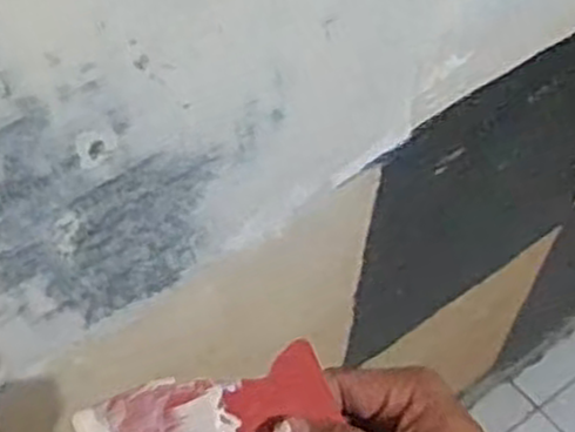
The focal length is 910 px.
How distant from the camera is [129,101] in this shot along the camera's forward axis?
521 mm

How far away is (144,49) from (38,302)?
0.19 meters

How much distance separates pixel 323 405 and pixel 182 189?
256 mm

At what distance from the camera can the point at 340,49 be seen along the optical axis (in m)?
0.62

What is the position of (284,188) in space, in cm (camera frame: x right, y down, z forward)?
(-0.2, -2.0, 70.1)

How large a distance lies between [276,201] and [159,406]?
1.121ft

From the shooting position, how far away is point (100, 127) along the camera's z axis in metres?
0.52

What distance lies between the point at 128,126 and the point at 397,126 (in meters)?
0.28

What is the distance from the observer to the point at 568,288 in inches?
65.83

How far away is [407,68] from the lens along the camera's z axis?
2.320 feet

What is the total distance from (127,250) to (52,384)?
13.1 cm

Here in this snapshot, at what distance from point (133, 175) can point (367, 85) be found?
205mm

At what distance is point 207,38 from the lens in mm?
526

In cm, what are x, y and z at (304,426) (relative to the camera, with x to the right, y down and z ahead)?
(0.7, 8.9, 37.5)

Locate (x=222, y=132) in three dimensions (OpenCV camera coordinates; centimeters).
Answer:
(-4.3, -5.4, 59.8)

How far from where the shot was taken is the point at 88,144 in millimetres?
522

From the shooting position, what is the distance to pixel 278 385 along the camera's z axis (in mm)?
389

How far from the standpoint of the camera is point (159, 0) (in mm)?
486
